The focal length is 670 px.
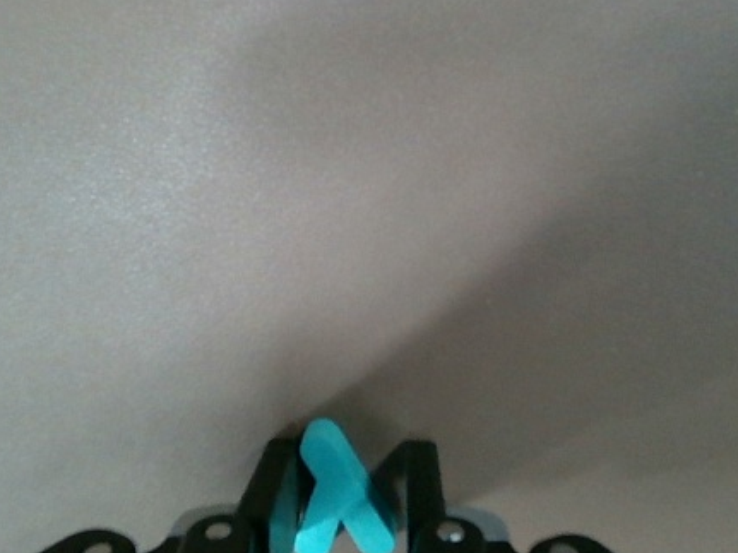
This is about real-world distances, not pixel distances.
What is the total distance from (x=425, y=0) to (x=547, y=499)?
0.387 ft

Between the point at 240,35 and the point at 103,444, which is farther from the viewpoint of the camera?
the point at 103,444

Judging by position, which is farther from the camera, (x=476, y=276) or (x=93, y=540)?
(x=476, y=276)

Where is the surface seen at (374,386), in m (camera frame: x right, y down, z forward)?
(0.001, 0.025, 0.156)

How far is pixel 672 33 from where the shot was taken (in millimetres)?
131

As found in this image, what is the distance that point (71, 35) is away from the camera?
139mm

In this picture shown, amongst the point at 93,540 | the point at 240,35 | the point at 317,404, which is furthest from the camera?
the point at 317,404

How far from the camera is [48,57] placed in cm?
14.0

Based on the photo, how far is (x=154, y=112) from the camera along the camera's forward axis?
14.2cm

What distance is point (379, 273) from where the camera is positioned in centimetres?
14.8

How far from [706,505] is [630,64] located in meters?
0.106

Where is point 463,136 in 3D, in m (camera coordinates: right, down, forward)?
(0.020, -0.030, 0.139)

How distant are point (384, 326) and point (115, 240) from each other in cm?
6.3

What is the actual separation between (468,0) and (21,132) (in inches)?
3.94

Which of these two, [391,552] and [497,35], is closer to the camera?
[497,35]

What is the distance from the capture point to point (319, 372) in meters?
0.156

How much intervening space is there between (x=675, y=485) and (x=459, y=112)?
4.05 inches

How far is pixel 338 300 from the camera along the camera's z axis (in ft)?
0.494

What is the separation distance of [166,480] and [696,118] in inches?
5.80

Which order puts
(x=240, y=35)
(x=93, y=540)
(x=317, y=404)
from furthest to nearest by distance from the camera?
(x=317, y=404)
(x=240, y=35)
(x=93, y=540)

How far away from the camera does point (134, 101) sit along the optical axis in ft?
0.465

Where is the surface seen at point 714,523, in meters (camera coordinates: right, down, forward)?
(0.084, 0.060, 0.160)

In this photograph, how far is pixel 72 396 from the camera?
16.1 centimetres
